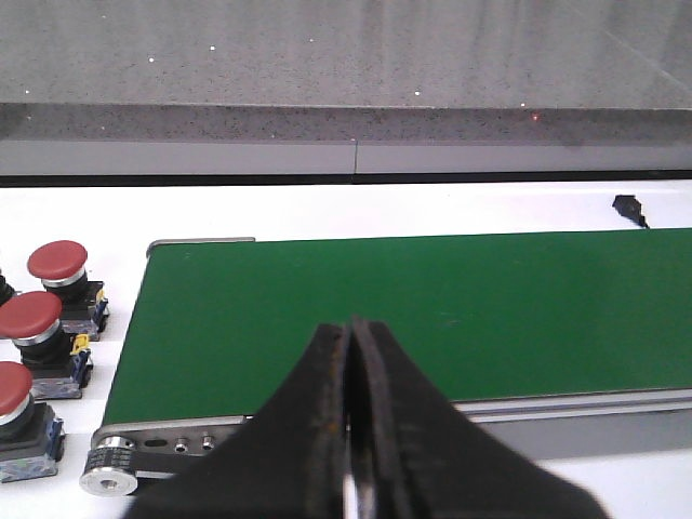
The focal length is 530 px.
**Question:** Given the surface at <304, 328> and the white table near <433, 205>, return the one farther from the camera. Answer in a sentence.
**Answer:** As for the surface at <304, 328> and the white table near <433, 205>, the farther away is the white table near <433, 205>.

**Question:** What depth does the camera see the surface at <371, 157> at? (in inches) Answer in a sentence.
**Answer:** The range from the camera to the surface at <371, 157> is 23.1 inches.

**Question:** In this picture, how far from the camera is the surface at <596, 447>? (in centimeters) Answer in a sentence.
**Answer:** The z-distance from the camera to the surface at <596, 447> is 35.7 centimeters.

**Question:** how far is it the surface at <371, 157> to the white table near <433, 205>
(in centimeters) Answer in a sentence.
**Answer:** From the surface at <371, 157> to the white table near <433, 205> it is 8.7 centimeters.

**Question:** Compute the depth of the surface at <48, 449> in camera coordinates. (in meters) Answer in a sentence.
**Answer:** In this image, the depth of the surface at <48, 449> is roughly 0.320 meters.

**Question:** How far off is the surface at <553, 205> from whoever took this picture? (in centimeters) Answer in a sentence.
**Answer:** The surface at <553, 205> lies at roughly 58.2 centimeters from the camera.

